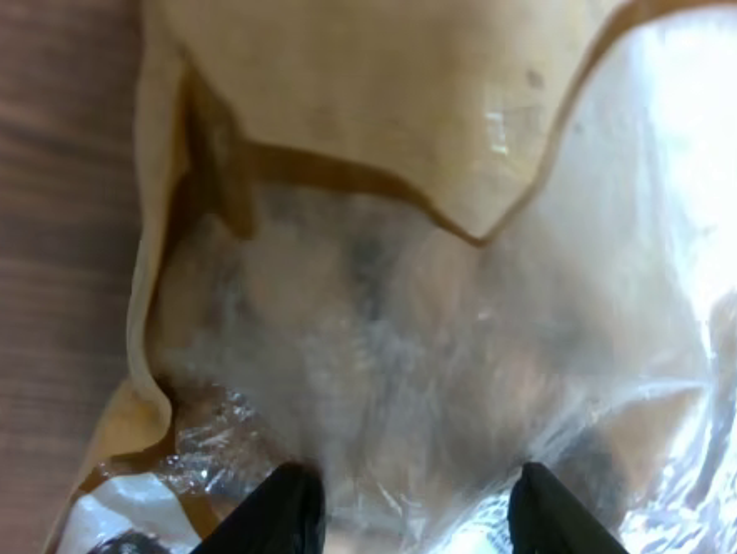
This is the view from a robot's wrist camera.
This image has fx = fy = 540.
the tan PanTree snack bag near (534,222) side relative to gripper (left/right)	Right
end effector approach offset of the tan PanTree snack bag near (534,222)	1.2 in
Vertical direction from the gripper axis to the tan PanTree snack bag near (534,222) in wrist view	Up
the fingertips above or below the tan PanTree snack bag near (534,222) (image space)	Below
